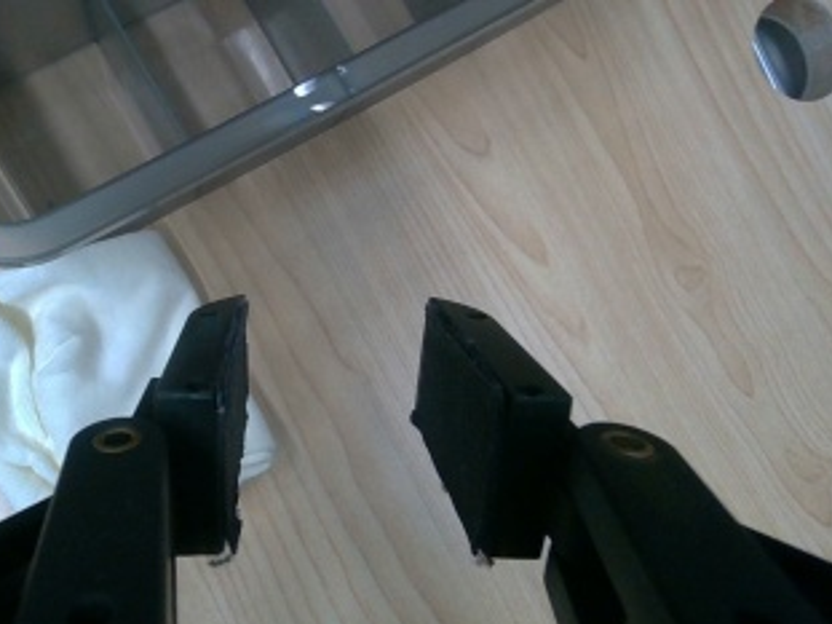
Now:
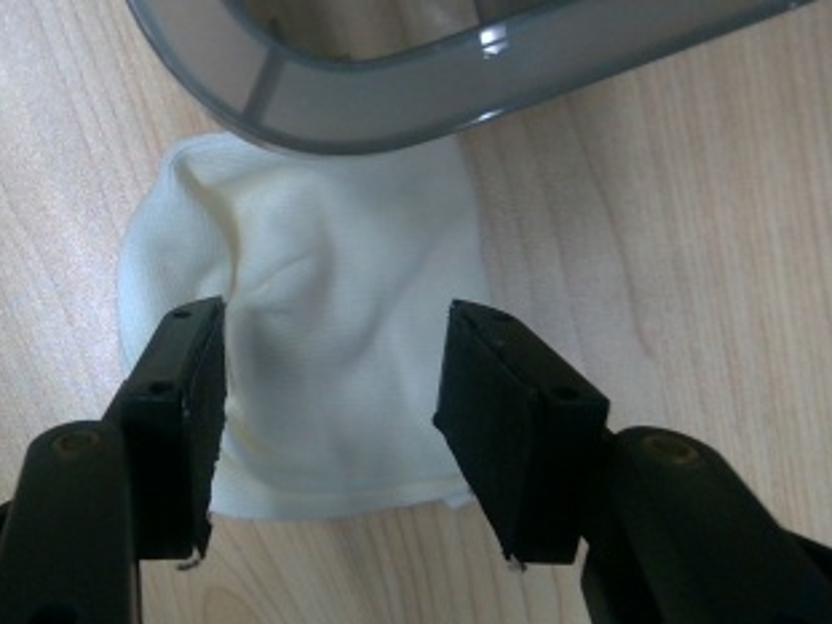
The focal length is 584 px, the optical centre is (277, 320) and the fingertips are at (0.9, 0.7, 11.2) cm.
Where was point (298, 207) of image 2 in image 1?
[67, 306]
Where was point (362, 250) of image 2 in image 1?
[120, 329]
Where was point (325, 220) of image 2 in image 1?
[89, 312]
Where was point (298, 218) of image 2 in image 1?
[68, 312]
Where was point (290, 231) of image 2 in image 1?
[62, 321]
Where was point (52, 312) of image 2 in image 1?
out of view
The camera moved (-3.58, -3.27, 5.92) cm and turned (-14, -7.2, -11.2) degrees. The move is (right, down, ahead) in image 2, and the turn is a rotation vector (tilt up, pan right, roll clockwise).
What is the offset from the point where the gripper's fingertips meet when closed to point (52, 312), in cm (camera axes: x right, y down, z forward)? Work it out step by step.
In image 1: out of view, so can't triangulate
Estimated depth ~ 14.4 cm
Right of the camera = (x - centre x) * depth / focal length = (52 - 277) * 14.4 / 584 = -5.5 cm
Down from the camera = (y - centre y) * depth / focal length = (312 - 320) * 14.4 / 584 = -0.2 cm
From the fingertips = (right, down, depth) - fingertips = (-5.5, -0.2, 14.4) - (0.9, 0.7, 11.2) = (-6.4, -0.9, 3.2) cm
Would closing now pinch that exact spot? no
